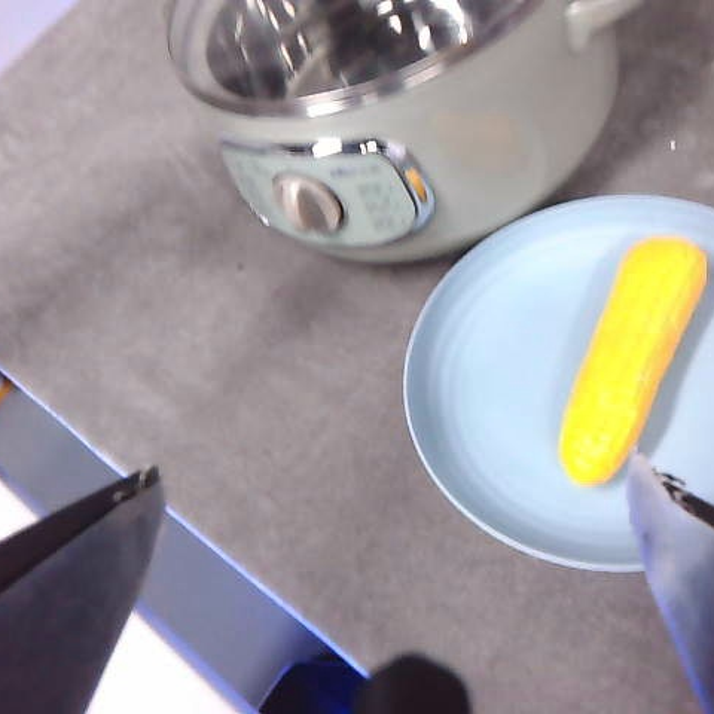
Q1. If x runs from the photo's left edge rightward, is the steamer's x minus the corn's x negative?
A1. yes

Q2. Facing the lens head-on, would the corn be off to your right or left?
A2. left

